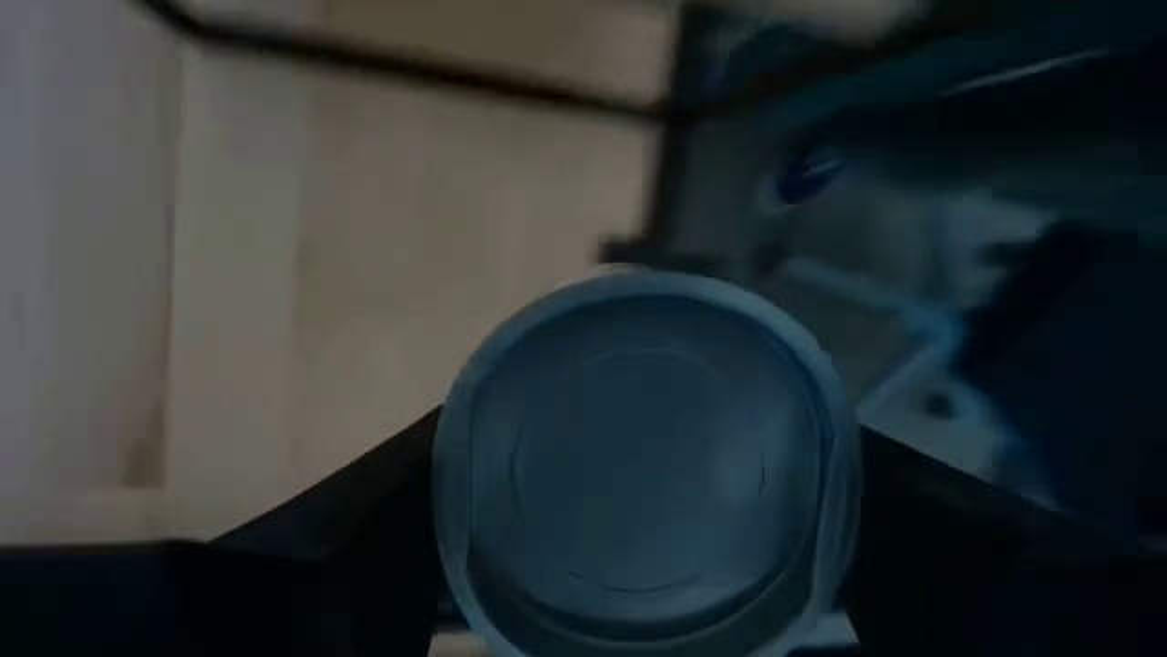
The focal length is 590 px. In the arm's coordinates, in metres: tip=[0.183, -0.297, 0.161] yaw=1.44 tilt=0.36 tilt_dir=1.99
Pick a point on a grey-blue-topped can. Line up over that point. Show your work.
Grey-blue-topped can: at (637, 455)
Where the gripper would land: (642, 437)
Error right in the picture ≈ -0.009 m
Error up in the picture ≈ 0.004 m
Picture right, in the arm's axes = (cos(yaw), sin(yaw)) = (cos(1.44), sin(1.44)) = (0.130, 0.991)
Picture up, in the arm's axes = (-sin(yaw), cos(yaw)) = (-0.991, 0.130)
Move = error right * picture right + error up * picture up = -0.009 * (0.130, 0.991) + 0.004 * (-0.991, 0.130) = (-0.005, -0.008) m
Goal = tip + move = (0.183, -0.297) + (-0.005, -0.008) = (0.178, -0.305) m
Length of the move = sqrt((-0.005)^2 + (-0.008)^2) = 0.009 m
Lined up already (within 0.02 m)? 0.009 < 0.02, so yes
